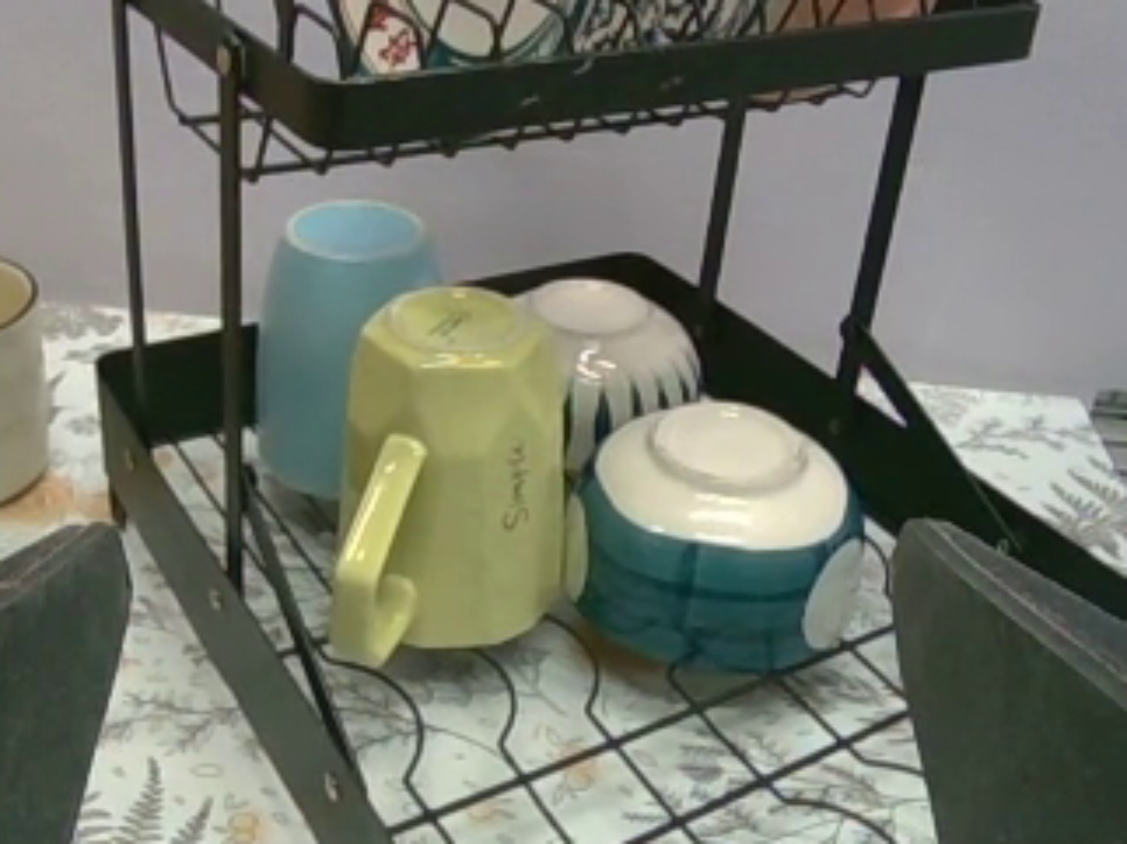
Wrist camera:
- What is the 3D position of the yellow mug relative to the camera, given as x, y, z in cm with axes x right, y down, z forward?
= (-2.2, 6.3, 46.9)
